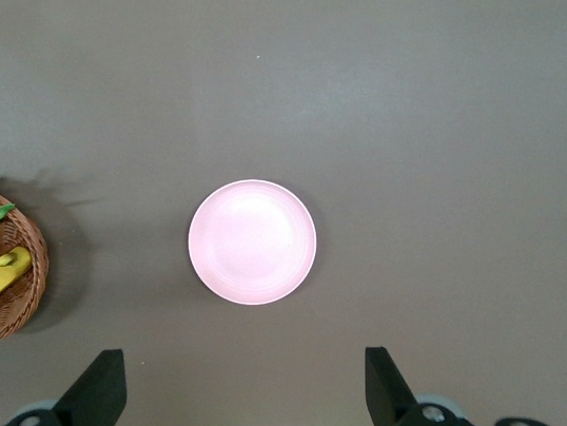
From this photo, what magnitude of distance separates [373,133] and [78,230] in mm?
491

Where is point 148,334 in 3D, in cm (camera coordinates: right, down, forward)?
(-22.4, 20.1, 66.8)

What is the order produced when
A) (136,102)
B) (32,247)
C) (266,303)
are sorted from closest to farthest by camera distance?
(32,247) < (136,102) < (266,303)

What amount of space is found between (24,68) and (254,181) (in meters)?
0.389

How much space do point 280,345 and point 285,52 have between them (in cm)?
47.0

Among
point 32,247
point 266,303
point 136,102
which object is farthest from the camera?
point 266,303

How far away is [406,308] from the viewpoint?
0.685 meters

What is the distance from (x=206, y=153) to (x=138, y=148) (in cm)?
10.5

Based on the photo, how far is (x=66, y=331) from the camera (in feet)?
2.168

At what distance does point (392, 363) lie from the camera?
5.35 inches

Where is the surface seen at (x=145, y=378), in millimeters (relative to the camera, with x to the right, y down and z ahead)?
(-231, 277, 679)

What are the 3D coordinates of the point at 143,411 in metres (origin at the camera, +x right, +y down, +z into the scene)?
(-0.238, 0.338, 0.687)

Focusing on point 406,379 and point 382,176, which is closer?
point 382,176

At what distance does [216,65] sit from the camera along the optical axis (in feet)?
2.015

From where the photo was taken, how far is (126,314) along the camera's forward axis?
0.662m

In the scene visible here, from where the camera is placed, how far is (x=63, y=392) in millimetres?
675

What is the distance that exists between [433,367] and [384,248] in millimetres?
229

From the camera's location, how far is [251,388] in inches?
27.21

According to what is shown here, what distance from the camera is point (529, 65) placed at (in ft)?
2.094

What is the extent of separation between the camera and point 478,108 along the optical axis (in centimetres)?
64.4

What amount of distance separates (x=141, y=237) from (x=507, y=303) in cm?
61.4

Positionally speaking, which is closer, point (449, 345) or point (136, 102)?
point (136, 102)
